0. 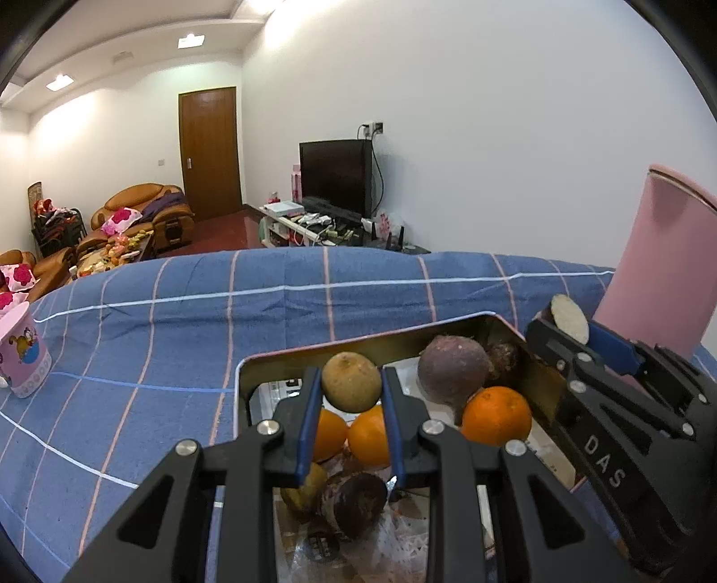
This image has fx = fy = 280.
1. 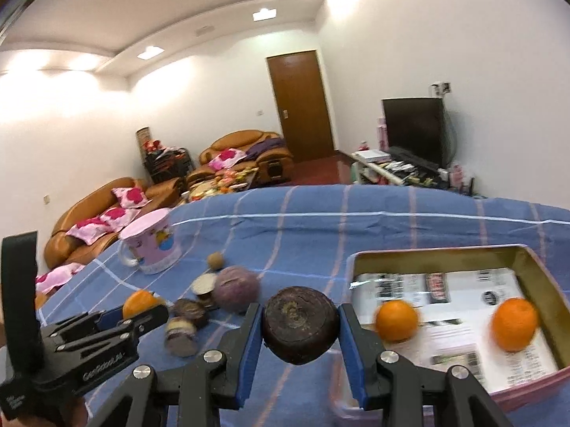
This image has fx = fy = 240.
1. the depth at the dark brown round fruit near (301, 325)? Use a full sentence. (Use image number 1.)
From where the picture was taken, the dark brown round fruit near (301, 325) is about 105 mm away.
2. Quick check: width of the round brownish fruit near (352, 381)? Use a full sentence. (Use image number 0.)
The estimated width of the round brownish fruit near (352, 381) is 24 mm.
